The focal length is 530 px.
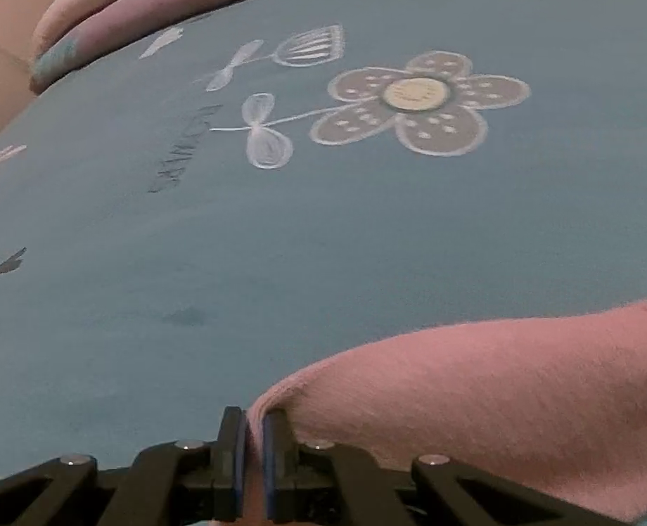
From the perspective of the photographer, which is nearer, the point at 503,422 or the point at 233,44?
the point at 503,422

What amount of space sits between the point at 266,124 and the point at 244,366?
254mm

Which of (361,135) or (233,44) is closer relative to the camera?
(361,135)

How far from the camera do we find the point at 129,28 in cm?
86.7

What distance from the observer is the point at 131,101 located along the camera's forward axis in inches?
24.26

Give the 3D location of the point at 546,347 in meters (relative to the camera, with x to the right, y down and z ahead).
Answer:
(0.064, 0.023, 0.138)

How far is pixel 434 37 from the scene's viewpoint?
1.583 ft

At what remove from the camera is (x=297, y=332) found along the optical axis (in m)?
0.270

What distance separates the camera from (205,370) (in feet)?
0.883

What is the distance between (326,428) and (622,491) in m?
0.112

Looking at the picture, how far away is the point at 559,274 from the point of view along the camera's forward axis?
9.73 inches

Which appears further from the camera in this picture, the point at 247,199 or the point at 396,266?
the point at 247,199

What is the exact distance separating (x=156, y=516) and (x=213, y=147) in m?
0.410

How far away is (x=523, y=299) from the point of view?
0.243 meters

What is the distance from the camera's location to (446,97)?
1.293 feet

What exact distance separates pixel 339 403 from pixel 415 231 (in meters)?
0.181

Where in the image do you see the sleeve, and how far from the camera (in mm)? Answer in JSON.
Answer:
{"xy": [508, 385], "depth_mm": 136}

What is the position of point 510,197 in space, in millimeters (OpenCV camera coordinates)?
(111, -39, 295)
